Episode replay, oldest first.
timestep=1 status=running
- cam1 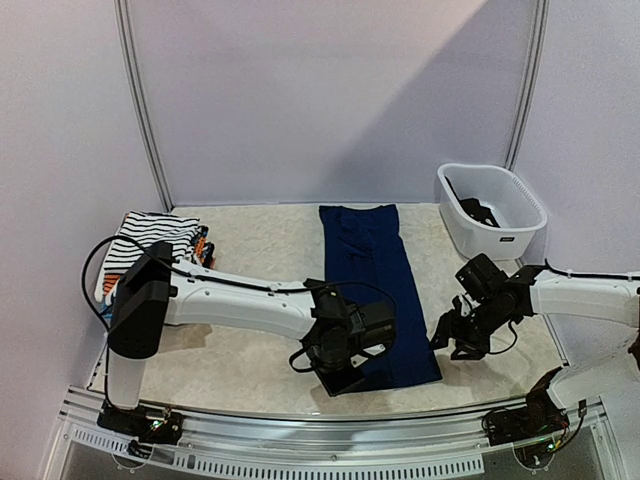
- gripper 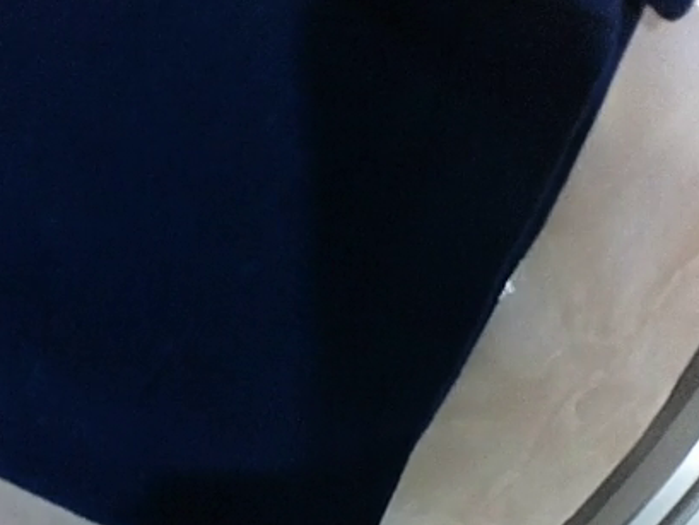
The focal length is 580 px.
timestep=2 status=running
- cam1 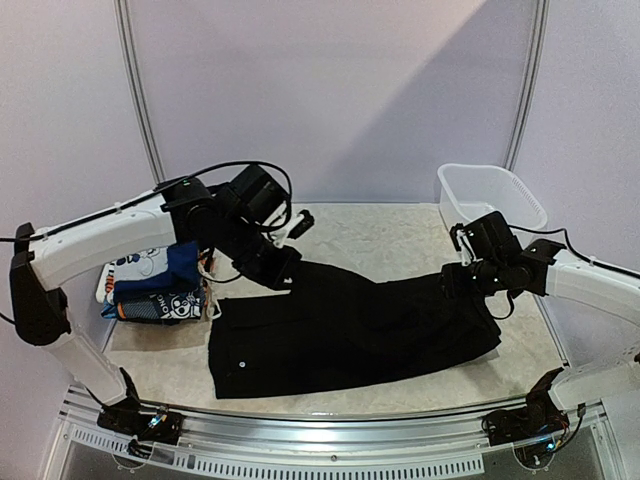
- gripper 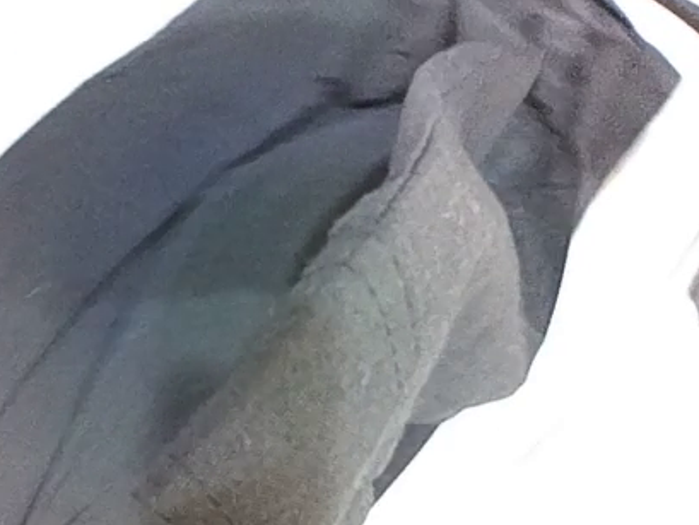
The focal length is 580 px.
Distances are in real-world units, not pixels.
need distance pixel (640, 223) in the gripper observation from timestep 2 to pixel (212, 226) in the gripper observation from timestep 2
around 324 millimeters
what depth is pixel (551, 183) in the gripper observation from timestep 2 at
around 373 millimeters
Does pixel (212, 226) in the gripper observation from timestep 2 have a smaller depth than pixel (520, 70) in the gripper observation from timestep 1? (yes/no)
no
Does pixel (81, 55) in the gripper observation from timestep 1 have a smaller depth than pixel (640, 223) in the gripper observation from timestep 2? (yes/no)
yes
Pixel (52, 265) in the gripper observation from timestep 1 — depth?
around 80 millimeters
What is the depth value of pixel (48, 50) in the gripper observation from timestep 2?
around 260 millimeters
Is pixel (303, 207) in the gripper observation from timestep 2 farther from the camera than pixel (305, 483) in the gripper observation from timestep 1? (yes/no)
yes
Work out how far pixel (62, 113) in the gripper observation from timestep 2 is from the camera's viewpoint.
around 258 millimeters
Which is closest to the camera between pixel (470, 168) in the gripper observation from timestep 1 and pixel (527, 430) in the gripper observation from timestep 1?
pixel (470, 168) in the gripper observation from timestep 1
